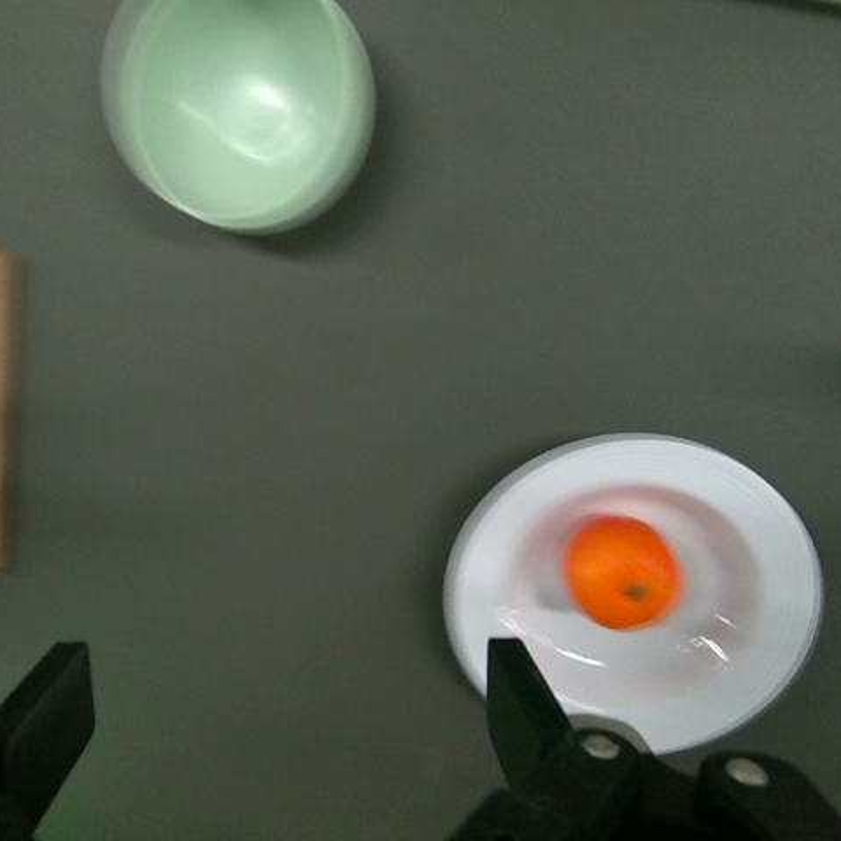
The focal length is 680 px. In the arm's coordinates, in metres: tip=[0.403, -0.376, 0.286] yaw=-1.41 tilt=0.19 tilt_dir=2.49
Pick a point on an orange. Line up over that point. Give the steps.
Orange: pixel (622, 577)
Where the gripper would land: (380, 425)
Gap right in the picture ≈ 0.147 m
Gap up in the picture ≈ -0.079 m
Picture right, in the arm's axes = (cos(yaw), sin(yaw)) = (cos(-1.41), sin(-1.41)) = (0.160, -0.987)
Picture up, in the arm's axes = (-sin(yaw), cos(yaw)) = (0.987, 0.160)
Move = gap right × picture right + gap up × picture up = 0.147 × (0.160, -0.987) + (-0.079) × (0.987, 0.160) = (-0.054, -0.158) m
Goal = tip + move = (0.403, -0.376) + (-0.054, -0.158) = (0.349, -0.534) m
Length of the move = √((-0.054)² + (-0.158)²) = 0.167 m
Lined up to begin with (within 0.02 m)? 0.167 ≥ 0.02, so no
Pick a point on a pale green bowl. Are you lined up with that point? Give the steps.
Pale green bowl: pixel (242, 100)
Where the gripper would land: (380, 425)
Gap right in the picture ≈ -0.080 m
Gap up in the picture ≈ 0.201 m
Picture right, in the arm's axes = (cos(yaw), sin(yaw)) = (cos(-1.41), sin(-1.41)) = (0.160, -0.987)
Picture up, in the arm's axes = (-sin(yaw), cos(yaw)) = (0.987, 0.160)
Move = gap right × picture right + gap up × picture up = -0.080 × (0.160, -0.987) + 0.201 × (0.987, 0.160) = (0.186, 0.111) m
Goal = tip + move = (0.403, -0.376) + (0.186, 0.111) = (0.589, -0.265) m
Length of the move = √(0.186² + 0.111²) = 0.217 m
Lined up (within 0.02 m)? 0.217 ≥ 0.02, so no
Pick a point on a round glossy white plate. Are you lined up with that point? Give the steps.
Round glossy white plate: pixel (682, 678)
Where the gripper would land: (380, 425)
Gap right in the picture ≈ 0.204 m
Gap up in the picture ≈ -0.171 m
Picture right, in the arm's axes = (cos(yaw), sin(yaw)) = (cos(-1.41), sin(-1.41)) = (0.160, -0.987)
Picture up, in the arm's axes = (-sin(yaw), cos(yaw)) = (0.987, 0.160)
Move = gap right × picture right + gap up × picture up = 0.204 × (0.160, -0.987) + (-0.171) × (0.987, 0.160) = (-0.136, -0.229) m
Goal = tip + move = (0.403, -0.376) + (-0.136, -0.229) = (0.267, -0.605) m
Length of the move = √((-0.136)² + (-0.229)²) = 0.266 m
Lined up (within 0.02 m)? 0.266 ≥ 0.02, so no
